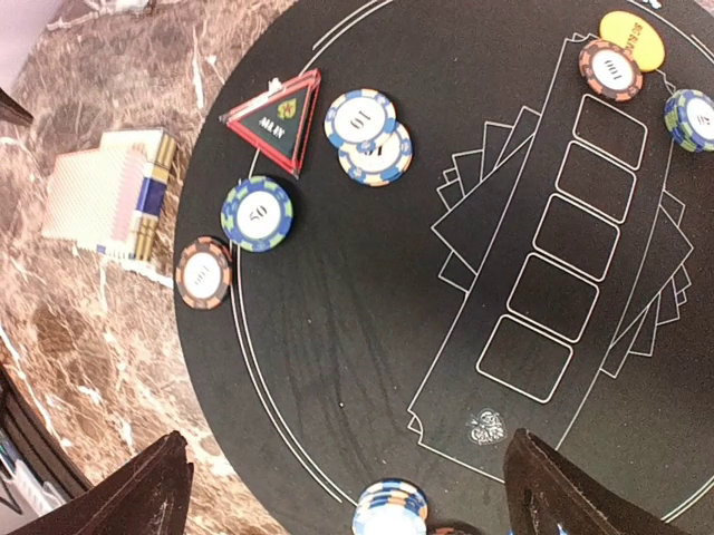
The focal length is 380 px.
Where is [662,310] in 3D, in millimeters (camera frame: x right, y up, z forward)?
(177, -24, 163)

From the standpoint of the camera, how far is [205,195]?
9.00 inches

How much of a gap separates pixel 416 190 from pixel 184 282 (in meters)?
0.147

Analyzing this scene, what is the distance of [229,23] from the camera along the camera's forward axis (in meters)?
0.243

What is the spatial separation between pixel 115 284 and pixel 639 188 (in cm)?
34.9

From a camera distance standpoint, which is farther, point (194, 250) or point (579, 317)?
point (194, 250)

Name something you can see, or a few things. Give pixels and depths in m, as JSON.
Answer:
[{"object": "orange button", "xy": [632, 31], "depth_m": 0.171}]

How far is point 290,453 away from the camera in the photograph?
8.03 inches

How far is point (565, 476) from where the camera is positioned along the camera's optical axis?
6.5cm

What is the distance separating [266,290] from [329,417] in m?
0.080

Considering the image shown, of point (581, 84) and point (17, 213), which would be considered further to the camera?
point (17, 213)

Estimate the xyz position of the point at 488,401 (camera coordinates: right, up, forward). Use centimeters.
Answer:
(7.4, -7.0, 18.3)

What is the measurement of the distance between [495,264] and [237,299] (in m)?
0.146

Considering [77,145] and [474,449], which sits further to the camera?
[77,145]

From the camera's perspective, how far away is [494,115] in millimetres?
193

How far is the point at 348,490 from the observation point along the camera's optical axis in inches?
7.66

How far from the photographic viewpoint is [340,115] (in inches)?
7.99

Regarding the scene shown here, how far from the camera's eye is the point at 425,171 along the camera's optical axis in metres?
0.199
